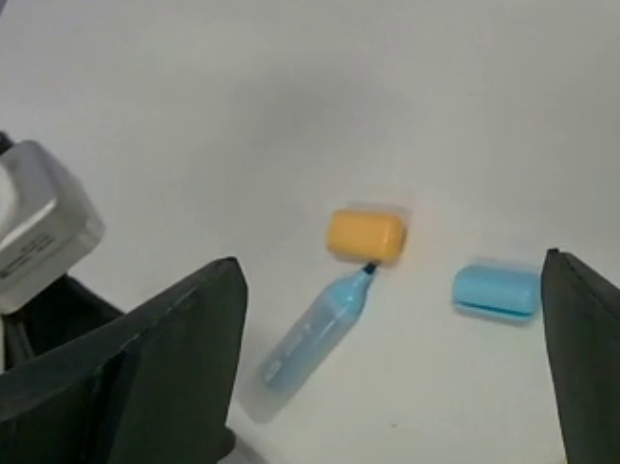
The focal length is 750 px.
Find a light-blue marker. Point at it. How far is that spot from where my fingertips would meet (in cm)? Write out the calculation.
Where the fingertips would meet: pixel (392, 272), depth ≈ 14.9 cm
Light-blue marker: pixel (332, 315), depth ≈ 38.2 cm
Ahead = object depth - fingertip depth = 38.2 - 14.9 = 23.3 cm
Right of the fingertips ≈ -3.9 cm
Down from the fingertips ≈ 5.3 cm
Distance = √(ahead² + right² + down²) = √(23.3² + (-3.9)² + 5.3²) = 24.2 cm
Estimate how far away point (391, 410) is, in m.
0.36
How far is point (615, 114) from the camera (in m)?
0.35
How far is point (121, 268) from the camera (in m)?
0.48
